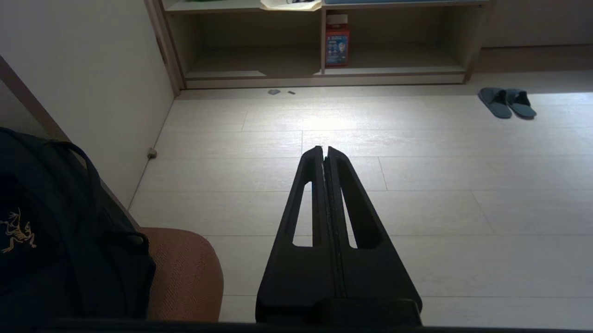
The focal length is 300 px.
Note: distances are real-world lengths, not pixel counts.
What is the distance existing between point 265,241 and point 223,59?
1361mm

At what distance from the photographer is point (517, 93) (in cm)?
148.5

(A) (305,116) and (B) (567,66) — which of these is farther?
(B) (567,66)

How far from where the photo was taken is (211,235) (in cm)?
95.8

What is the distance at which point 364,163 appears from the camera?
1.20 m

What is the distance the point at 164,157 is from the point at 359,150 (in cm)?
82.6

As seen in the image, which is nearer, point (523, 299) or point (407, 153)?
point (523, 299)

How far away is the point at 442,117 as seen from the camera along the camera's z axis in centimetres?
143.2

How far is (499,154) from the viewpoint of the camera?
3.990ft

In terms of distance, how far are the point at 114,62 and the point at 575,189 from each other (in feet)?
5.62

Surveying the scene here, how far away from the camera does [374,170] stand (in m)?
1.17

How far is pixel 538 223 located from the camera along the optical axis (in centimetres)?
95.1

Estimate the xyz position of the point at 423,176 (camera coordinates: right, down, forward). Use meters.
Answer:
(0.473, 0.032, 1.131)

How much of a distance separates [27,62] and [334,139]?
1.02m

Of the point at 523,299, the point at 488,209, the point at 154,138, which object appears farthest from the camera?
the point at 154,138

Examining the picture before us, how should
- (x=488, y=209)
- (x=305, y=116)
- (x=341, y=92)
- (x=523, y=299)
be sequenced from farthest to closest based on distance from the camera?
(x=341, y=92)
(x=305, y=116)
(x=488, y=209)
(x=523, y=299)

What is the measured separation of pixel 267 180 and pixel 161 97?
76.0cm

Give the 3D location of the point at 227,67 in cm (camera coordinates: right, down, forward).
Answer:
(-41.4, -59.8, 178.5)

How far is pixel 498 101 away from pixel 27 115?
5.987 feet

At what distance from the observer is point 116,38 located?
3.634 ft

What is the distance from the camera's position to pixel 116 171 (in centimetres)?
103.8

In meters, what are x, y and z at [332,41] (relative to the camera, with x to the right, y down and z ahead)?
(0.192, -0.701, 1.658)

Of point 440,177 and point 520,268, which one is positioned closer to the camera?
point 520,268
